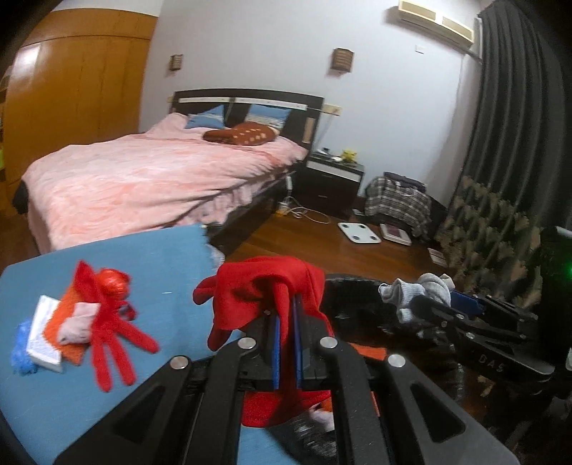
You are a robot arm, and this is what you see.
Operator: Roughly how much farther back than point x=439, y=273 is point x=231, y=98?
[1] 0.5m
[2] 0.1m
[3] 0.2m
[4] 1.1m
Robot: [1] 0.5m
Operator: Compute the depth of point x=344, y=86 in camera coordinates.
[1] 8.9m
[2] 1.6m
[3] 5.1m
[4] 2.9m
Robot: [2] 1.6m
Operator: Point x=307, y=236 is less than 1m from camera, true?
[1] No
[2] Yes
Robot: [1] No
Operator: Answer this for the image: point x=193, y=194 closer to the camera than point x=131, y=354?
[1] Yes
[2] No
Robot: [2] No
Operator: how far between point x=439, y=273 and point x=344, y=86
[1] 1.9m
[2] 0.9m
Robot: [1] 1.9m
Operator: depth from camera for point x=407, y=144
[1] 3.5m
[2] 1.7m
Robot: [2] 1.7m
Operator: I want to know how far point x=231, y=98 is from point x=131, y=354.
[1] 8.7m
[2] 2.5m
[3] 4.7m
[4] 16.4m
Robot: [2] 2.5m
